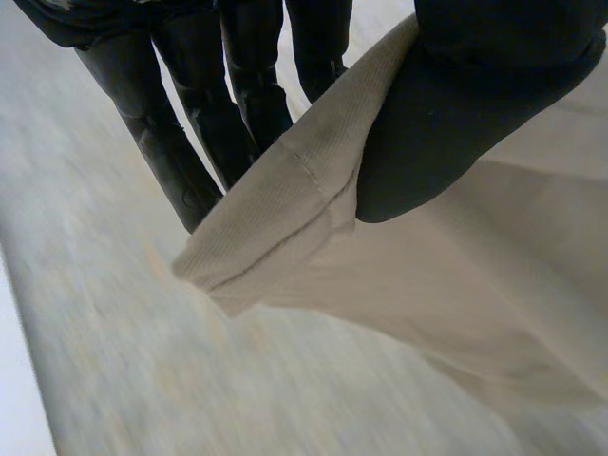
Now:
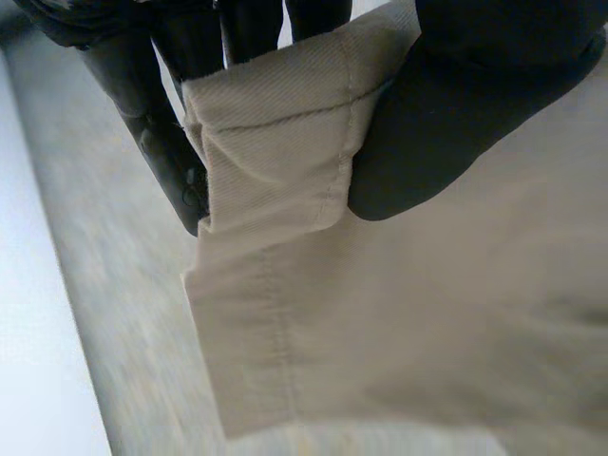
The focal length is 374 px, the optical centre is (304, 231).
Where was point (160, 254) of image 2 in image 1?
[86, 147]
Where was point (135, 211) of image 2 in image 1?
[61, 100]
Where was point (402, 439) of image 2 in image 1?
[310, 339]
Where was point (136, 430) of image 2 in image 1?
[54, 319]
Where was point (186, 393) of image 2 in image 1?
[107, 287]
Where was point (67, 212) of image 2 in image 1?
out of view
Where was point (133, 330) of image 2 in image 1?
[54, 222]
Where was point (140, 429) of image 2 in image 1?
[58, 318]
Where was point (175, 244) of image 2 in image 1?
[103, 139]
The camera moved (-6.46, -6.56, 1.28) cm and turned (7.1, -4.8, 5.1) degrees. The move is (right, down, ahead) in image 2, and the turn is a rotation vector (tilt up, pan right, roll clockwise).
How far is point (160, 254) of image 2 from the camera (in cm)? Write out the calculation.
In image 1: (86, 147)
Lens distortion: small
With the camera's turn undone = (86, 147) rotated by (-7.1, 4.8, -5.1) degrees = (125, 214)
Parallax in y = 214 − 254 = -40 px
Pixels from centre = 214 − 231 = -17 px
Depth = (focal length × move down − pixels from centre × move ahead) / parallax = (374 × (-6.56) − (-17) × 1.28) / (-40) = (-2453.44 − (-21.76)) / (-40) = -2431.68 / (-40) = 60.8 cm
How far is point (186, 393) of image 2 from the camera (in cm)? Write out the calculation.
In image 1: (107, 287)
Lens distortion: small
With the camera's turn undone = (107, 287) rotated by (-7.1, 4.8, -5.1) degrees = (148, 348)
Parallax in y = 348 − 393 = -45 px
Pixels from centre = 348 − 231 = 117 px
Depth = (focal length × move down − pixels from centre × move ahead) / parallax = (374 × (-6.56) − 117 × 1.28) / (-45) = (-2453.44 − 149.76) / (-45) = -2603.2 / (-45) = 57.8 cm
